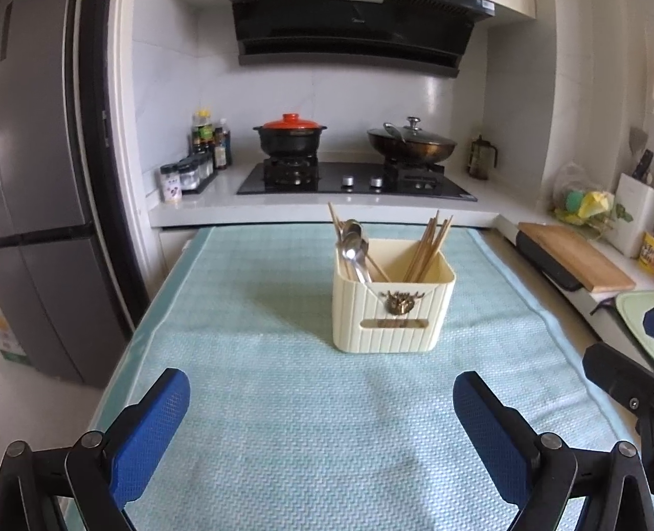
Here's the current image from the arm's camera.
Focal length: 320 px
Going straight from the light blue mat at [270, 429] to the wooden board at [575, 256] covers 74.5cm.
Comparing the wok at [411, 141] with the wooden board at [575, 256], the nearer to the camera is the wooden board.
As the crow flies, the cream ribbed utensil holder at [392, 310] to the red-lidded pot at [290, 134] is 74.3cm.
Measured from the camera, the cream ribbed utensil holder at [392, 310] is 40.4cm away.
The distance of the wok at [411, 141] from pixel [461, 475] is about 89.1cm.
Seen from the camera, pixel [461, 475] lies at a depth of 27.6cm.
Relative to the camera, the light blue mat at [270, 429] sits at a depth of 33.5cm.
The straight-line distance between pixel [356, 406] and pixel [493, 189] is 106.4cm.
